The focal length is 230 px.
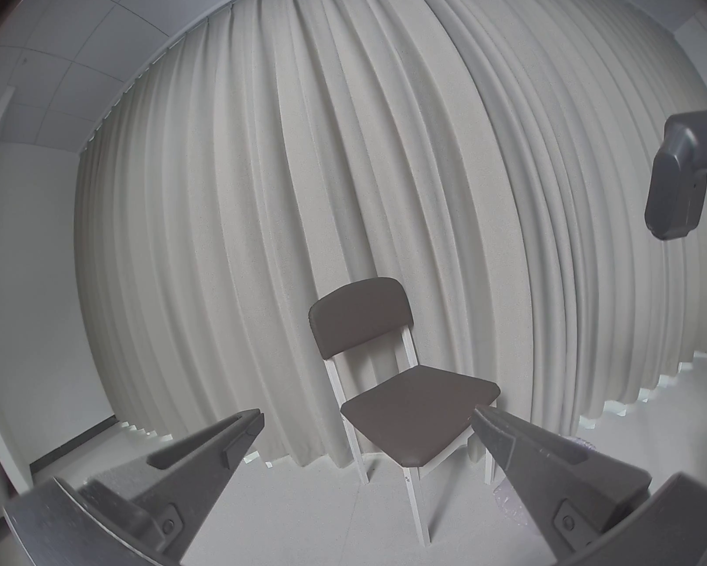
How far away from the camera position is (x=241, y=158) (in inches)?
32.40

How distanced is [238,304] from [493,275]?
0.959 m

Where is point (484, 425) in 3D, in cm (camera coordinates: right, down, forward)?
(4.9, 5.3, 6.8)

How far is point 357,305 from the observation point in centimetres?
76.0

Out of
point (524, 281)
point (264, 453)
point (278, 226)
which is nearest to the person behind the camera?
point (524, 281)

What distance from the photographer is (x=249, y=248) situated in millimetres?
827

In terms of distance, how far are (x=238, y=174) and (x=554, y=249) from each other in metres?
1.171

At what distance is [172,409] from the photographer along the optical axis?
40.73 inches

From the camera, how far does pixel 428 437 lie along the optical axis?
432 millimetres

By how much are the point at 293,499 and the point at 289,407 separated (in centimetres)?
41.1

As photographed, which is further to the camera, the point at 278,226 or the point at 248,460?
the point at 248,460

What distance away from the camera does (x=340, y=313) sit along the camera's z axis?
0.725 metres

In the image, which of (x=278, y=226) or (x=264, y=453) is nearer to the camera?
(x=278, y=226)

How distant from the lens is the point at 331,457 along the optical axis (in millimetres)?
856

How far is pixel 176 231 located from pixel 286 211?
22.40 inches

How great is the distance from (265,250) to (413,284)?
1.860 ft

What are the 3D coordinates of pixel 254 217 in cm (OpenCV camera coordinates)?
(-38.2, -25.4, 82.6)

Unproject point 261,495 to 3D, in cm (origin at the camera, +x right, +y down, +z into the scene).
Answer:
(-42.4, 93.2, 71.6)

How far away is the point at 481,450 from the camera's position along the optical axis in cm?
68.0

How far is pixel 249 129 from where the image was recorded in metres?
0.802

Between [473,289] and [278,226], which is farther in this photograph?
[278,226]

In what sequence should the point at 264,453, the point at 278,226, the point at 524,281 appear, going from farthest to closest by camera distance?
the point at 264,453 > the point at 278,226 > the point at 524,281

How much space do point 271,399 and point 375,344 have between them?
49.6 centimetres
